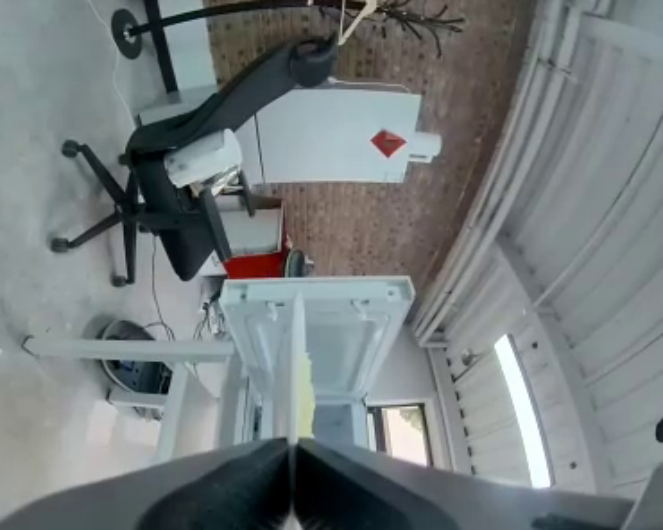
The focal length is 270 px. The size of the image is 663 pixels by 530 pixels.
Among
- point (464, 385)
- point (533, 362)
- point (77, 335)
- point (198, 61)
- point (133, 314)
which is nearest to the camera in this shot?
point (77, 335)

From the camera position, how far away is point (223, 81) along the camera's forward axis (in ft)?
4.75

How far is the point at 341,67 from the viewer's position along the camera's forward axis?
4.927 feet

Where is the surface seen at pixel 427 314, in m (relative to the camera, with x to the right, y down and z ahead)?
(1.152, 0.568, 3.134)

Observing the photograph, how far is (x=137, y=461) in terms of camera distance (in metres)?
0.81

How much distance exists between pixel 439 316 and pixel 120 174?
3.05 meters

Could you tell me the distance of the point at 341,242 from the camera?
2.54 meters

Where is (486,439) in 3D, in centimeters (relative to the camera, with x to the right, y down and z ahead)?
(156.6, 162.9, 214.6)

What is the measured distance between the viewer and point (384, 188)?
7.110ft

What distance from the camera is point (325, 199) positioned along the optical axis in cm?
219.5

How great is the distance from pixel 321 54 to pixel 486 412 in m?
2.97

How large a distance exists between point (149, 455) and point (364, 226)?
2.28 meters

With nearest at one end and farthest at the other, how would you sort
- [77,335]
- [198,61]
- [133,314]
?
[77,335]
[133,314]
[198,61]

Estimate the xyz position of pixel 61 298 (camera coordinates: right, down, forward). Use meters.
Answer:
(-0.881, 0.082, 0.622)

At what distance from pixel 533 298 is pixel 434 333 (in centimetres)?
168.7

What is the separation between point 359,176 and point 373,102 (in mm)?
387

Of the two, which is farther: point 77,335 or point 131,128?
point 131,128

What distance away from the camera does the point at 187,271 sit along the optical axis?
85.4 cm

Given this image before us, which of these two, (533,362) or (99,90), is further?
(533,362)

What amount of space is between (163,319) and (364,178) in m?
1.36

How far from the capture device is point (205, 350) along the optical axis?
0.43 meters

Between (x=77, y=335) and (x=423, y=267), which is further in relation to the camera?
(x=423, y=267)

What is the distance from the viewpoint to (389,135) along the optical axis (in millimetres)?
1302
